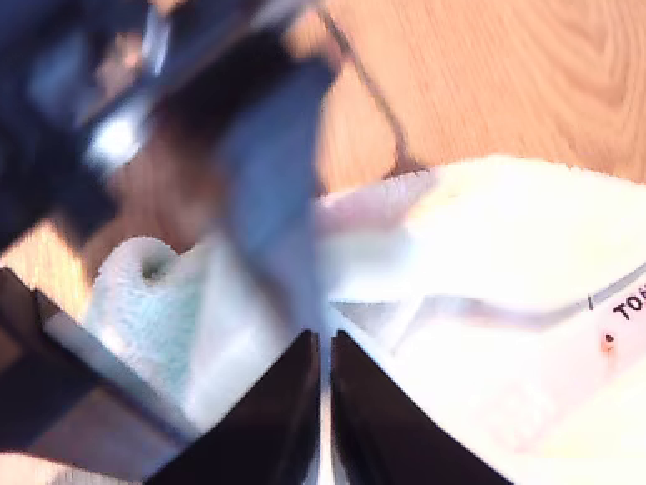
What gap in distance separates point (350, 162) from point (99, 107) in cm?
17.9

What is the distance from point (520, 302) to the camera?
28.7 cm

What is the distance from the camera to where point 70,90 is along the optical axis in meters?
0.118

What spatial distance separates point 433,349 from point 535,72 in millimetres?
122

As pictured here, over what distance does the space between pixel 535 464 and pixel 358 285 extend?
0.298 feet

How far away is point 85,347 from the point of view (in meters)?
0.142

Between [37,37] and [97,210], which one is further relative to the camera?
[97,210]

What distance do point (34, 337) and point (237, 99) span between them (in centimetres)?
5.3

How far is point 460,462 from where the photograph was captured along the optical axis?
8.8 cm

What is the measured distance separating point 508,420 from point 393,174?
10.0cm

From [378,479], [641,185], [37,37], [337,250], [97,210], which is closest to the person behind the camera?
[378,479]

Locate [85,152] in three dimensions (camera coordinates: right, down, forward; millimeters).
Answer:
(-39, -15, 123)

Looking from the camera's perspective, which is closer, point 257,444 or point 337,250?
point 257,444

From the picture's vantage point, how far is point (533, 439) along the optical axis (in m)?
0.278

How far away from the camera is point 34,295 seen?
144 mm

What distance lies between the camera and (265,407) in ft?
0.333

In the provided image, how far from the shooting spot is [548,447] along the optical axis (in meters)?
0.278

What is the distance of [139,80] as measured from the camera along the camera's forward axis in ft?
0.404

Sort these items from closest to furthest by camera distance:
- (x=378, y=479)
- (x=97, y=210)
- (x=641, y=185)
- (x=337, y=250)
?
(x=378, y=479) → (x=97, y=210) → (x=337, y=250) → (x=641, y=185)

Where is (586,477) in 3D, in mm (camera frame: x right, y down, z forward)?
(94, 83, 277)

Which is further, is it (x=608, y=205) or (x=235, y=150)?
(x=608, y=205)

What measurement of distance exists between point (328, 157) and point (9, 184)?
0.598ft

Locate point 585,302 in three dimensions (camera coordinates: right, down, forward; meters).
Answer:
(0.099, 0.022, 0.290)
